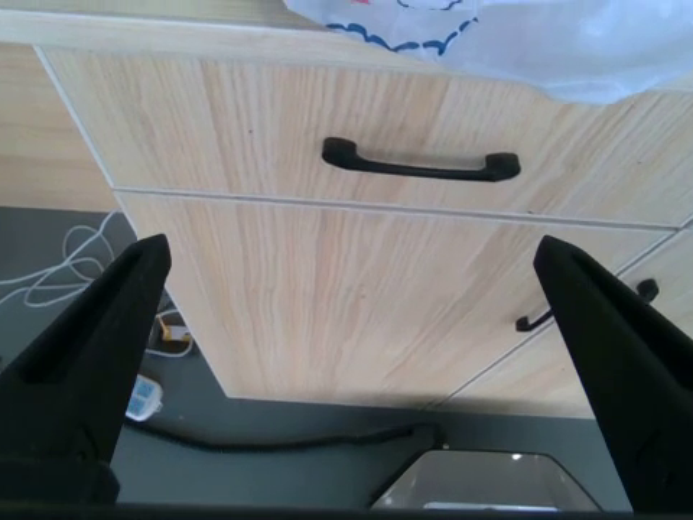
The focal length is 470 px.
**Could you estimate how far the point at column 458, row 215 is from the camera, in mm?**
353 mm

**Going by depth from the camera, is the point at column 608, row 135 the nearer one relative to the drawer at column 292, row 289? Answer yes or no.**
Yes

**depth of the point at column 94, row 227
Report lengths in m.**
1.024 m

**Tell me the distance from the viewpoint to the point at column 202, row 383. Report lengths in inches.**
36.2 in

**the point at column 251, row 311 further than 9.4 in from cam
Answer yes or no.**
Yes

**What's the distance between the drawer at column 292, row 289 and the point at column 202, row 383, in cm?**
55.1 cm

